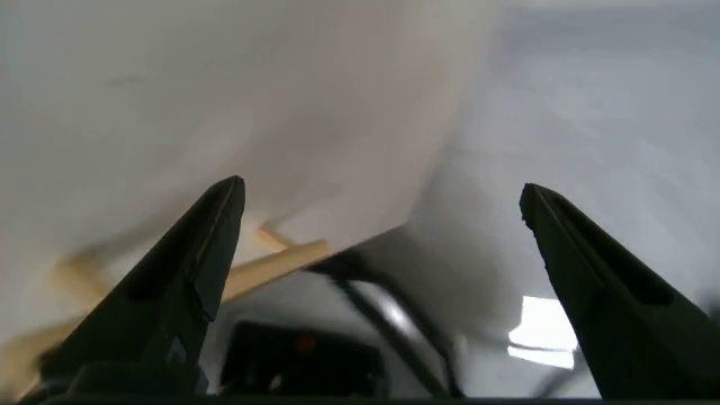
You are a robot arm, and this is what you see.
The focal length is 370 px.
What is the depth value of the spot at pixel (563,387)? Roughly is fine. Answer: 69 cm.
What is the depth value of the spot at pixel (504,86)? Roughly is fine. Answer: 70 cm.
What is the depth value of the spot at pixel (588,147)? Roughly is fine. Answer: 66 cm.
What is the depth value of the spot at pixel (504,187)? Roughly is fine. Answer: 71 cm.
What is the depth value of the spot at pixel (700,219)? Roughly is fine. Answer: 61 cm.
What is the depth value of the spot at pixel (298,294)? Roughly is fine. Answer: 58 cm.
